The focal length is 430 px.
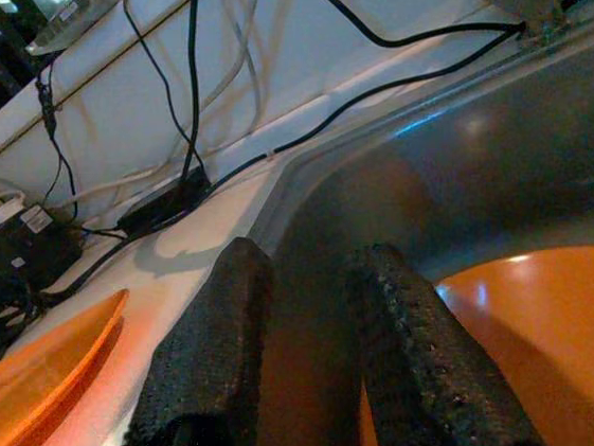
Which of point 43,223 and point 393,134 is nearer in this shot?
point 393,134

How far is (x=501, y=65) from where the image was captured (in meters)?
0.370

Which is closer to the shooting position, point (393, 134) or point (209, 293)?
point (209, 293)

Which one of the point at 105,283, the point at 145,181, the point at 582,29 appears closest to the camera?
the point at 582,29

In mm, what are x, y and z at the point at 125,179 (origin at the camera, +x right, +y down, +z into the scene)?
(-251, -63, 606)

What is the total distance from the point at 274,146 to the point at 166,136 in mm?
147

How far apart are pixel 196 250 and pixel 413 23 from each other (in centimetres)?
31.2

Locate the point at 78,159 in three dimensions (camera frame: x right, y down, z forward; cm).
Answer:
(-32.7, -9.5, 61.8)

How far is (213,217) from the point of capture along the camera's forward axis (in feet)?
1.531

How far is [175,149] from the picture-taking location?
561 millimetres

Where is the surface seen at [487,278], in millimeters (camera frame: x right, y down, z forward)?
(163, 48, 367)

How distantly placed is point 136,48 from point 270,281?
49.4cm

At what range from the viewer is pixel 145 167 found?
23.33 inches

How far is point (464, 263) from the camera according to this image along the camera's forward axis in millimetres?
410

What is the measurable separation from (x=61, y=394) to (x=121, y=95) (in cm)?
39.9

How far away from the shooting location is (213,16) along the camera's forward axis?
0.450m

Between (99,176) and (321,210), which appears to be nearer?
(321,210)

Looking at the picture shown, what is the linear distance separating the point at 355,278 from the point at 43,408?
237mm

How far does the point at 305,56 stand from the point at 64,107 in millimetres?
350

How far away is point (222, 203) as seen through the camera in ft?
1.599

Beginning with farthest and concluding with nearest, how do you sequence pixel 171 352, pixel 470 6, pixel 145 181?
pixel 145 181
pixel 470 6
pixel 171 352

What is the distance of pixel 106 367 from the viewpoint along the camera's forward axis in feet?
0.964

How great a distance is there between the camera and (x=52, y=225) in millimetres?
656
